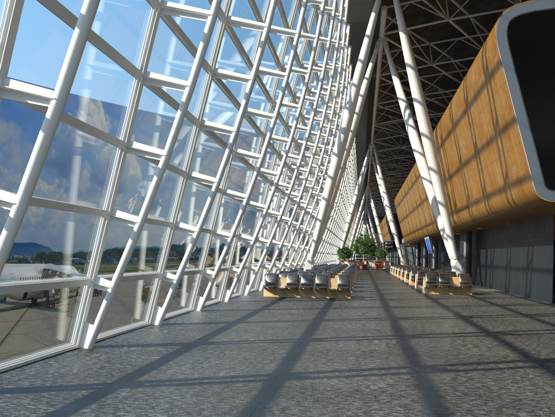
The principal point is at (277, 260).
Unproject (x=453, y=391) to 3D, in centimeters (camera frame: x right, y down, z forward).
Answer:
(201, 149, 544)

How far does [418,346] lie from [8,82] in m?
6.93

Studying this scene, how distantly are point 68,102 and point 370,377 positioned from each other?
205 inches

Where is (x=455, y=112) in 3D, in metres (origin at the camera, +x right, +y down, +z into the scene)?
(7.03, -5.85, 18.94)

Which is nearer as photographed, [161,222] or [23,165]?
[23,165]

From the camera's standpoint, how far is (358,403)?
4.97 m

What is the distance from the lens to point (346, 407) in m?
4.82

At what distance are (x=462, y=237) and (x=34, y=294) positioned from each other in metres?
25.0

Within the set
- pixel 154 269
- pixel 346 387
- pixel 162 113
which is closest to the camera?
pixel 346 387

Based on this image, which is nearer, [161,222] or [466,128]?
[161,222]

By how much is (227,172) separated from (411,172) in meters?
25.0

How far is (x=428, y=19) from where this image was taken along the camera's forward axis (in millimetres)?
31497

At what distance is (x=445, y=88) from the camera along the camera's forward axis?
45.4 metres

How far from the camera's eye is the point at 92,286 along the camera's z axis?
25.3 feet

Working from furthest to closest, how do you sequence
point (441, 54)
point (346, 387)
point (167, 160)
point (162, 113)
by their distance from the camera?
point (441, 54) → point (162, 113) → point (167, 160) → point (346, 387)

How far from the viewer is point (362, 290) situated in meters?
21.5

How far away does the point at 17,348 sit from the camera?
21.1 feet

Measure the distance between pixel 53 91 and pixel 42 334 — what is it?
11.9 feet

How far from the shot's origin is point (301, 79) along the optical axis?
18972 mm

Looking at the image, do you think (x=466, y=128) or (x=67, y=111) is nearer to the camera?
(x=67, y=111)

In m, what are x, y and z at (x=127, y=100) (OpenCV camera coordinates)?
(-2.33, -2.48, 7.42)

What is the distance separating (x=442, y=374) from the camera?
619cm

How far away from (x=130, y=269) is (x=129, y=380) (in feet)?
12.0
